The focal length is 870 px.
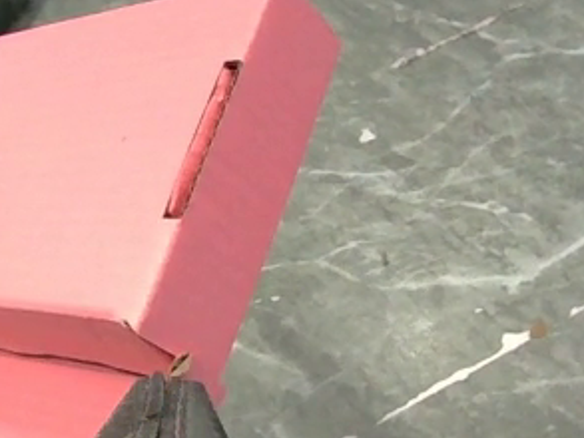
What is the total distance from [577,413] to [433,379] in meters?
0.072

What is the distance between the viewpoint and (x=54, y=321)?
165mm

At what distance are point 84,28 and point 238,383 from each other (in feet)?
1.015

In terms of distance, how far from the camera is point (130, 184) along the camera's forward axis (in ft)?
0.550

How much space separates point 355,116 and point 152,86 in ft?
1.404

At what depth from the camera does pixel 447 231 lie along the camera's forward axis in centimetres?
52.6

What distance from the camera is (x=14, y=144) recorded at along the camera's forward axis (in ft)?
0.654

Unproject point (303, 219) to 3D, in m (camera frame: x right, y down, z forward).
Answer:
(0.006, 0.001, 0.549)

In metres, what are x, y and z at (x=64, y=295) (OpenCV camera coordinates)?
(-0.044, 0.015, 0.162)

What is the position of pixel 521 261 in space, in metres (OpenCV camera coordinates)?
(0.128, 0.025, 0.505)

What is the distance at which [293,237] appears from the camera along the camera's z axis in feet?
1.775

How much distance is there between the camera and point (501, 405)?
1.479ft

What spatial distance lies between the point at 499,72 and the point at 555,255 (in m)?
0.154

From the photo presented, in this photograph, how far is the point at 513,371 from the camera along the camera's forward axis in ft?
1.516

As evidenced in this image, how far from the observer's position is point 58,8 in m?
0.737

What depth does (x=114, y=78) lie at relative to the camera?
0.190 metres

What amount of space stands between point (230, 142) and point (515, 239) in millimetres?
377
